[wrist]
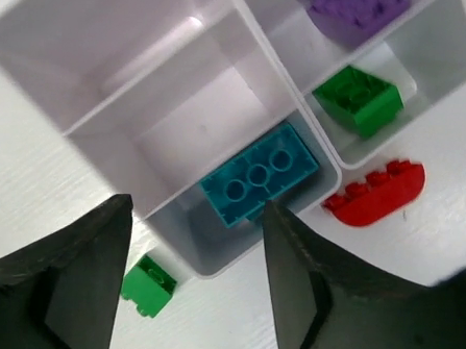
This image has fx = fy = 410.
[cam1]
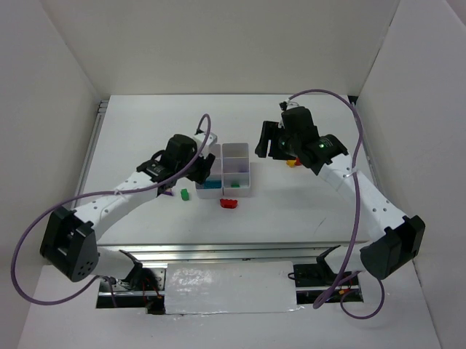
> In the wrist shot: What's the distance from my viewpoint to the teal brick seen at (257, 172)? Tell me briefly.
It's roughly 9 inches from the lens.
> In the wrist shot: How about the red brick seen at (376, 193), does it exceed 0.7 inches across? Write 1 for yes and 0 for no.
1
